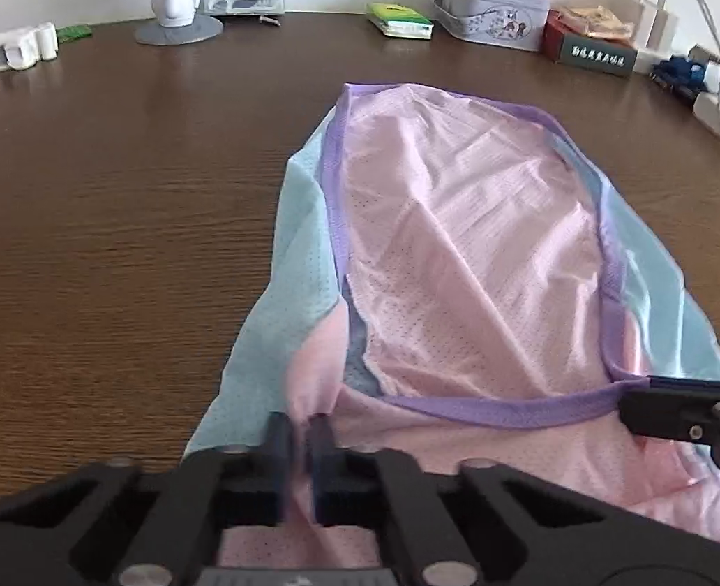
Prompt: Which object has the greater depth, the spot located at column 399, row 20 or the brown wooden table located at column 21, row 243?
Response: The spot located at column 399, row 20 is more distant.

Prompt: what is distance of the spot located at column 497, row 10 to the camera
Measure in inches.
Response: Its depth is about 18.4 inches.

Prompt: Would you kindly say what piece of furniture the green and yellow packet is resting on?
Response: The brown table

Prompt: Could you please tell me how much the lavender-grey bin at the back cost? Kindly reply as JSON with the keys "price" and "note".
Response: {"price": null, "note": "The price can't be told from the photo."}

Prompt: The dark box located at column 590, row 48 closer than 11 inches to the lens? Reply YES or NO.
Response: NO

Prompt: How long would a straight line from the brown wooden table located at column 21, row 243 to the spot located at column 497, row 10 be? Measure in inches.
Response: I get 18.8 inches.

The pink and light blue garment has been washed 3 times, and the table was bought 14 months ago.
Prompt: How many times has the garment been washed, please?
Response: 3 times

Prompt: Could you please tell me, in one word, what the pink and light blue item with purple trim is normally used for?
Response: Wearing

